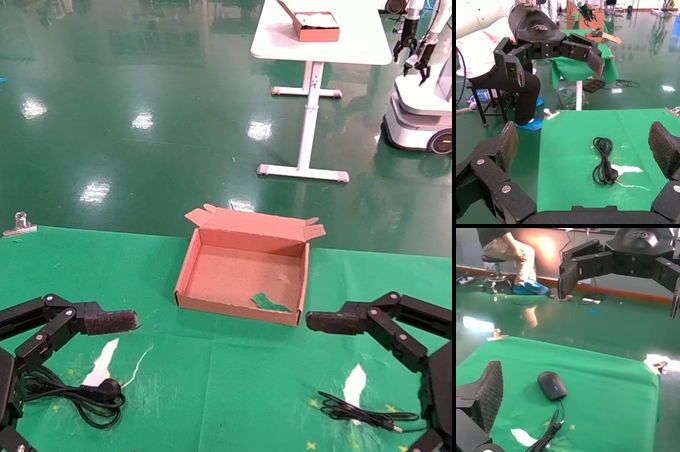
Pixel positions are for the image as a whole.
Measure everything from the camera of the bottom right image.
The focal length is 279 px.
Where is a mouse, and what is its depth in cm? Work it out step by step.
Position in the image: (552, 385)
Endpoints: (542, 390), (562, 380)
Apparent size = √((562 − 542)² + (390 − 380)²) = 22 px
Physical size ≈ 6.1 cm
Distance = focal length × physical size ÷ apparent size = 279 × 6.1 ÷ 22 = 77.4 cm
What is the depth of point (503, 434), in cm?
64.1
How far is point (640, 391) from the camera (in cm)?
79.0
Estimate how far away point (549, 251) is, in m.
3.695
